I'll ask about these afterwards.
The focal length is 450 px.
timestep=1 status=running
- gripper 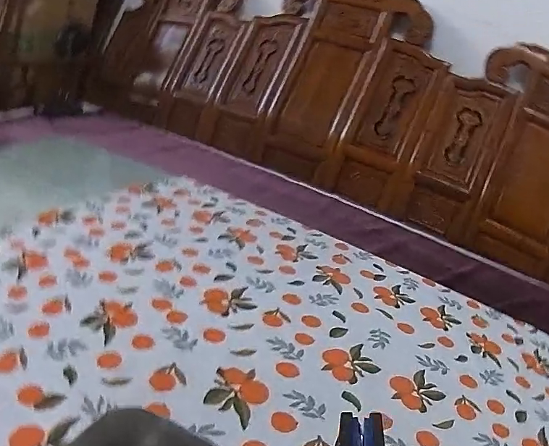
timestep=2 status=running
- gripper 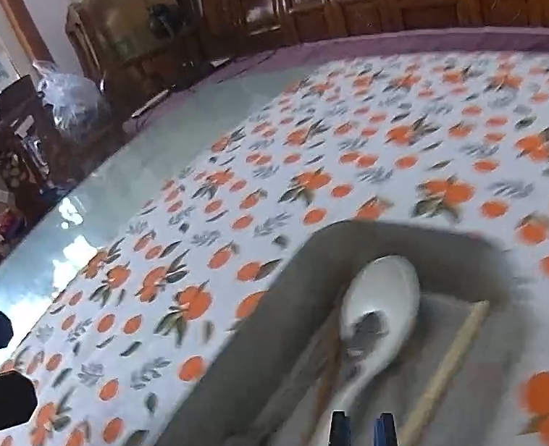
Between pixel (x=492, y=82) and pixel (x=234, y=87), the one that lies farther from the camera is pixel (x=234, y=87).
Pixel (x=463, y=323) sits 0.23m from the camera.
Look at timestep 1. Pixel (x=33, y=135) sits 1.26m from the camera.
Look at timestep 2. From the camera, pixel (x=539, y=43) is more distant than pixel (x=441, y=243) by 0.64m.
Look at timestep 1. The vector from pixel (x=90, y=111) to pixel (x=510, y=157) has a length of 1.55m.
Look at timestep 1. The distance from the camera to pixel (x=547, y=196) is 1.07m.
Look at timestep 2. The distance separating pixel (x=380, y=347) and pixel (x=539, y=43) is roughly 0.98m.
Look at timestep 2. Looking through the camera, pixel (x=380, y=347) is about 0.23m away.
